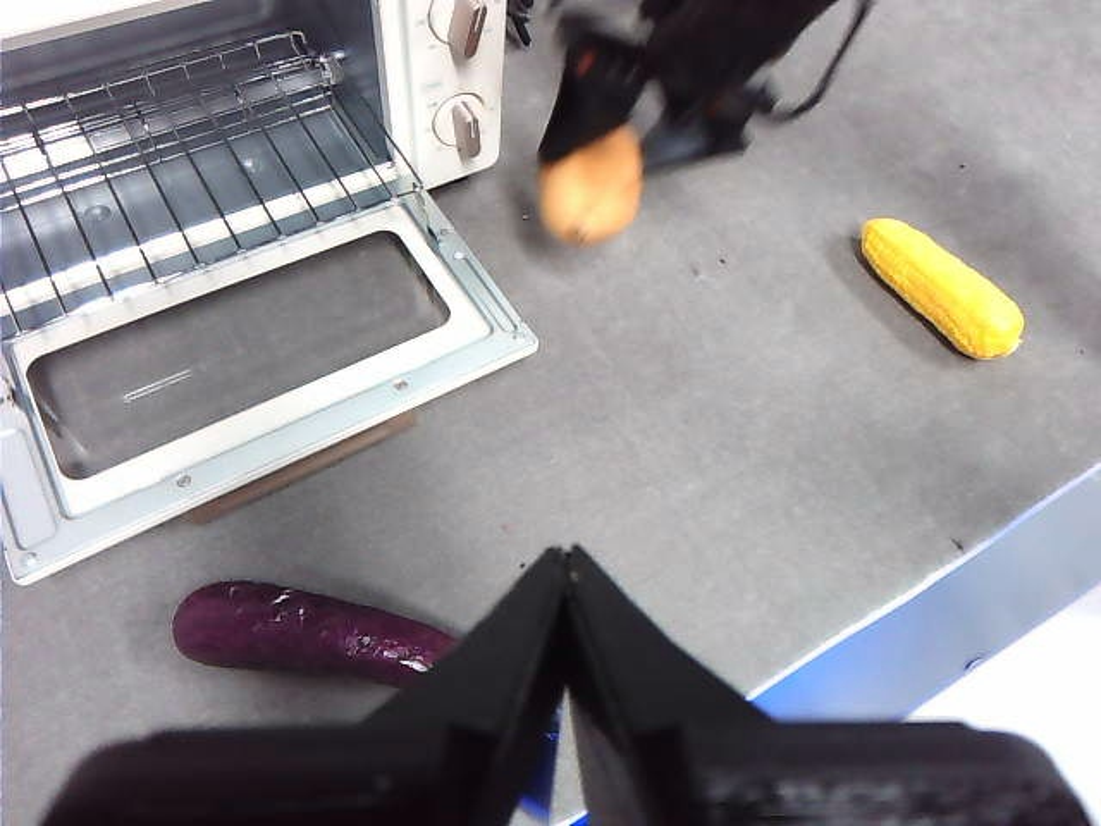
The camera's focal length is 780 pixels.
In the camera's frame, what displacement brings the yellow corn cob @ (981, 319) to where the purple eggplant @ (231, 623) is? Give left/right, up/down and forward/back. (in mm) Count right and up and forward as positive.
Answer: (-444, -167, -139)
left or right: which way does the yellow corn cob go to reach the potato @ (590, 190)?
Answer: left
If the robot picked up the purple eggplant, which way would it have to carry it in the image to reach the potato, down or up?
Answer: up
